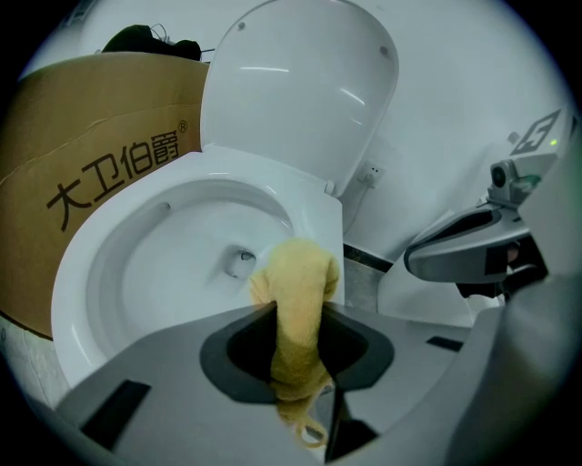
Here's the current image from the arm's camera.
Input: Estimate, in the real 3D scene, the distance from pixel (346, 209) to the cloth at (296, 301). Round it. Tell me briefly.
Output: Straight-line distance, pixel (346, 209) to the cloth at (296, 301): 60 cm.
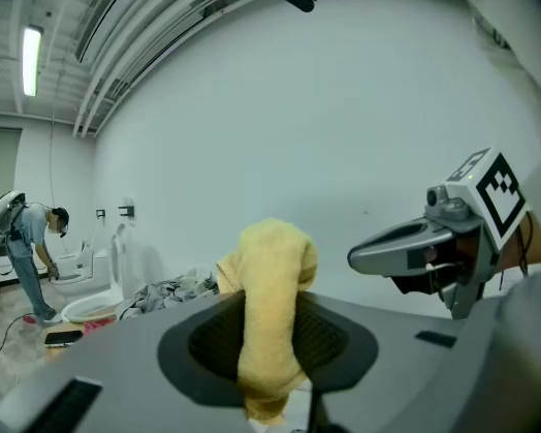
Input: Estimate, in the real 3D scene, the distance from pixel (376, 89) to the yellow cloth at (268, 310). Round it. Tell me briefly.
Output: Straight-line distance, pixel (376, 89) to the yellow cloth at (268, 310): 79 cm.
